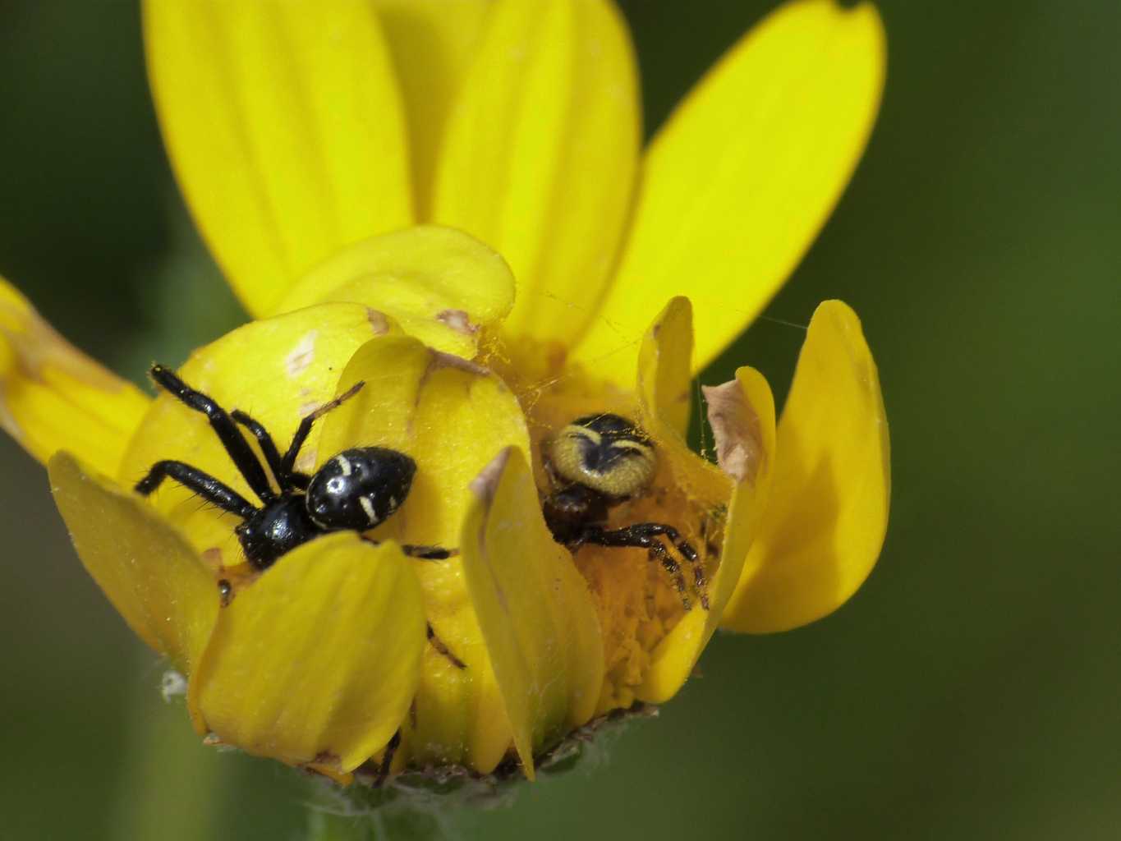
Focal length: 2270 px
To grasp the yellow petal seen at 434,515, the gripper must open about 0.4cm.
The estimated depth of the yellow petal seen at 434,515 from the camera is 5.8cm.
